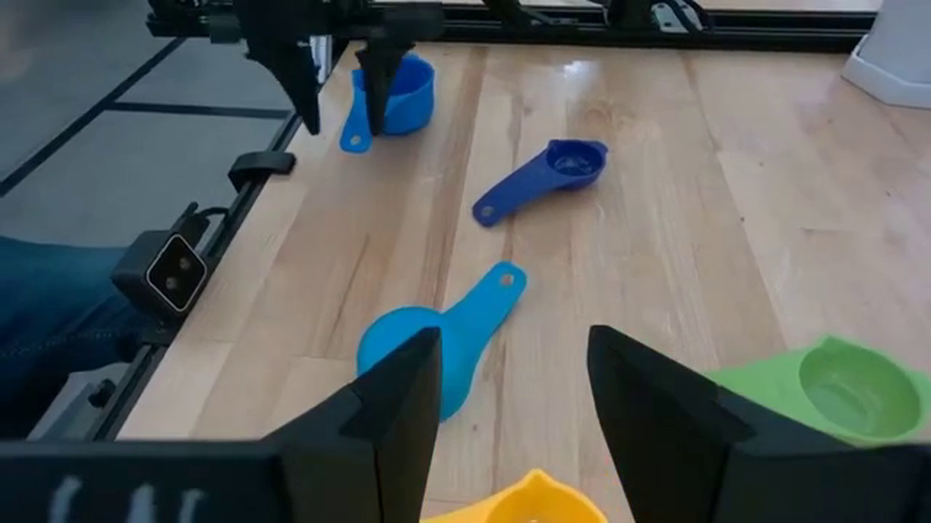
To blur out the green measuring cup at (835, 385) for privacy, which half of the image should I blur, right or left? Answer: right
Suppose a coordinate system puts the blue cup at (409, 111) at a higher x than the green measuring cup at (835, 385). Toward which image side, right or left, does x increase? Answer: left
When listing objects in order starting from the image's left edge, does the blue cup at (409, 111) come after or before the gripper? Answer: before
